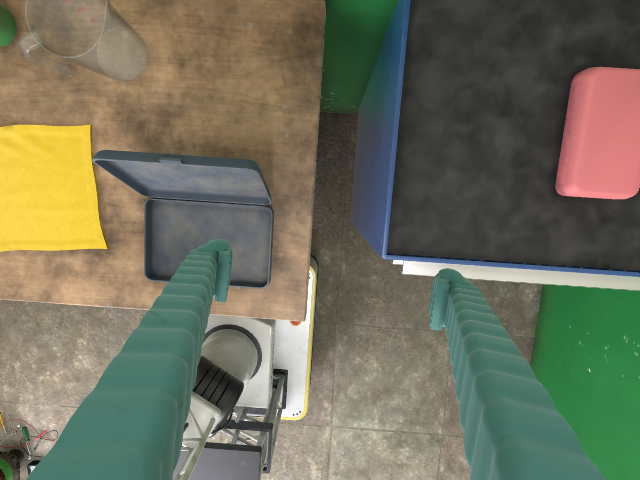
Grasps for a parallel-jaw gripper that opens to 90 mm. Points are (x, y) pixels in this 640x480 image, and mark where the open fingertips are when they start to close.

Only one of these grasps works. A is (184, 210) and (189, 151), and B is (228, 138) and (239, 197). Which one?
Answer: A

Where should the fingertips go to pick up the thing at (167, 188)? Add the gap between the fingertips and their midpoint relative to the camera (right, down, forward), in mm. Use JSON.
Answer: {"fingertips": [[162, 151], [176, 209]], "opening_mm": 90, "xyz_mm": [-232, -91, 524]}

